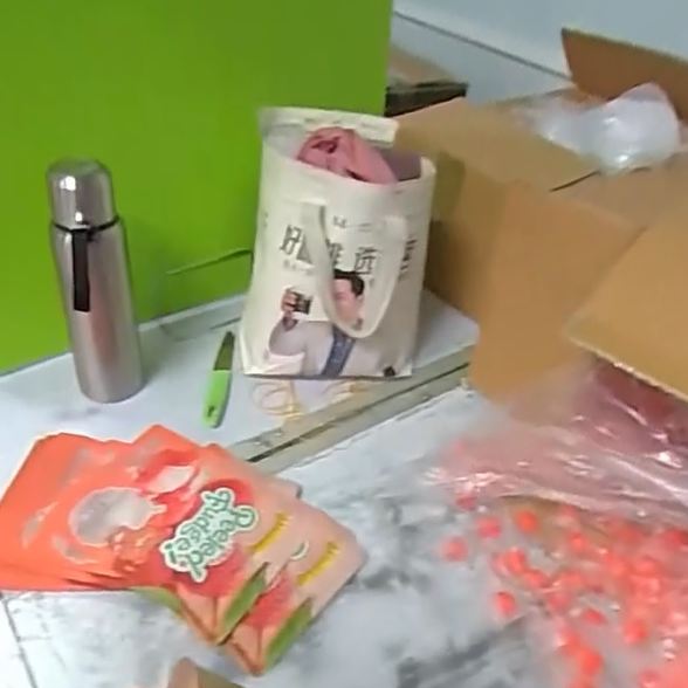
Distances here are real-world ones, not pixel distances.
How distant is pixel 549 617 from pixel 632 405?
21.3 cm

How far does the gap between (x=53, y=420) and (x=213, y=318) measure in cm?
24.3

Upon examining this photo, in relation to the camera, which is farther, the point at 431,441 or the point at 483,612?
the point at 431,441

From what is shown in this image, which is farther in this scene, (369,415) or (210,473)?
(369,415)

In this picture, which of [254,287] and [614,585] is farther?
[254,287]

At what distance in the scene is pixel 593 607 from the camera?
0.623 metres

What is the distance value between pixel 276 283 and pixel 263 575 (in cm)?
32.0

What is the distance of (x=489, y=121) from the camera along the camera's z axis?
38.01 inches

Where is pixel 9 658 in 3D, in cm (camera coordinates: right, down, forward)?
(-27.8, 26.1, 56.2)

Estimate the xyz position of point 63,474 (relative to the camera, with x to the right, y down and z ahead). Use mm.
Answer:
(-285, 133, 687)

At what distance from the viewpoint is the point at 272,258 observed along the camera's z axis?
76.6 centimetres

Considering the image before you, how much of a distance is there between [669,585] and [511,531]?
5.98 inches

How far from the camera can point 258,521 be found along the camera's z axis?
0.660m

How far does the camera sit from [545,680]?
57.1cm

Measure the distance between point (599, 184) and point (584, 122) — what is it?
0.303ft

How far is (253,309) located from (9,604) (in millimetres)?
392

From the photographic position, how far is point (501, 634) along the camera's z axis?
60.3cm

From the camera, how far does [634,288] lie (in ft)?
1.974

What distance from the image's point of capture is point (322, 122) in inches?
30.74

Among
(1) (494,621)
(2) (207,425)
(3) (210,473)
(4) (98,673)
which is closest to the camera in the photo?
(4) (98,673)

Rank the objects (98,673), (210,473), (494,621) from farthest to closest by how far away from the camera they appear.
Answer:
(210,473)
(494,621)
(98,673)

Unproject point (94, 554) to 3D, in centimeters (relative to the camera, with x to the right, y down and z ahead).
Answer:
(-22.9, 19.3, 62.0)

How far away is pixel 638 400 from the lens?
647mm
